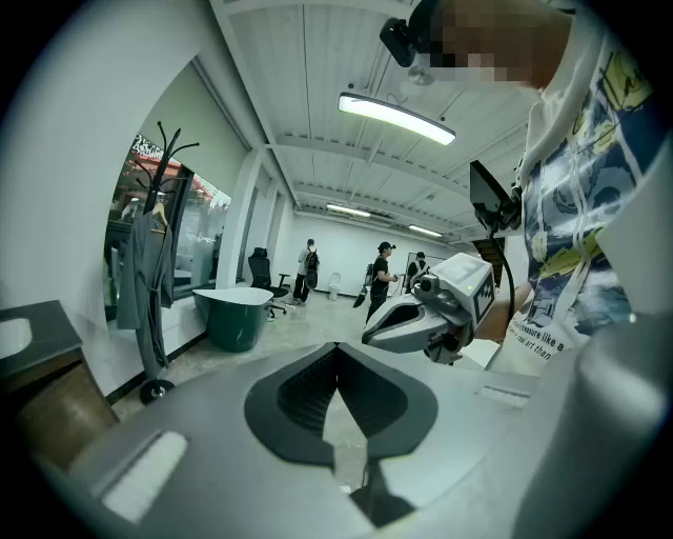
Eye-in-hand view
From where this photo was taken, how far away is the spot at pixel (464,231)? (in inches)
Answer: Around 157.5 in
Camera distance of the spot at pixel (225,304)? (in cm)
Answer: Around 113.9 cm
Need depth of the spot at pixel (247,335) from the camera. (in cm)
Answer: Around 137.6 cm
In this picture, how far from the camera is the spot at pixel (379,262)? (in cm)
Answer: Around 245.1 cm
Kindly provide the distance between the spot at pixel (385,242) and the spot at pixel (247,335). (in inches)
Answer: Around 91.6 in
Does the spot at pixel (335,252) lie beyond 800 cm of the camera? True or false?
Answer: False
